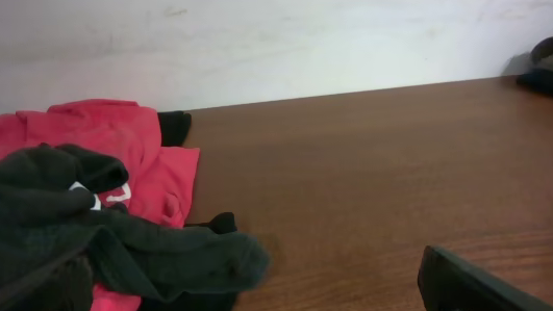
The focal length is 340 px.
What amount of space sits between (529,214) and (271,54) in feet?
1.39

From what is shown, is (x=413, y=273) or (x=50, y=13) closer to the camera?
(x=413, y=273)

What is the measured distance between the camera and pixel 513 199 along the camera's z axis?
37.7 cm

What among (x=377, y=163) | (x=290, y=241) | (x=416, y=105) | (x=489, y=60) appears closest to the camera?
(x=290, y=241)

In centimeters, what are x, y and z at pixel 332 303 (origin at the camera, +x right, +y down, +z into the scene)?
(4.5, 11.9, 27.7)

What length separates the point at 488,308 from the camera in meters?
0.07

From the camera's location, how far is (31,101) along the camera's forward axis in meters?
0.56

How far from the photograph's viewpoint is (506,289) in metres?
0.07

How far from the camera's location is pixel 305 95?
2.097 feet

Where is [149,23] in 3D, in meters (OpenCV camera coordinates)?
(-0.205, -0.213, 0.527)

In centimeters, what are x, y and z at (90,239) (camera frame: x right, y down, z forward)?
(-13.8, 6.2, 24.3)

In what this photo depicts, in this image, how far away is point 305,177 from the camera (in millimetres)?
425

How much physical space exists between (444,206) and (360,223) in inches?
3.74

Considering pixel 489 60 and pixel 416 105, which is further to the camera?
pixel 489 60

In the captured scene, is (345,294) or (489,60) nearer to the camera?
(345,294)

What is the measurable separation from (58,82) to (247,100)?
32.5 cm

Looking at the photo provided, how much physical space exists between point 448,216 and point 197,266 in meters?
0.26

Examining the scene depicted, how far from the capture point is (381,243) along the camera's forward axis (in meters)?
0.33

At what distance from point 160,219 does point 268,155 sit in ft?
0.60

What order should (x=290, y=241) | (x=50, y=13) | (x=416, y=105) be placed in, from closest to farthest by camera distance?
(x=290, y=241)
(x=50, y=13)
(x=416, y=105)

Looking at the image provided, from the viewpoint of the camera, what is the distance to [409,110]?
57.4 cm

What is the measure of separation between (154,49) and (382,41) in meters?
0.40

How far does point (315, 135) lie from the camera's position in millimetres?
513
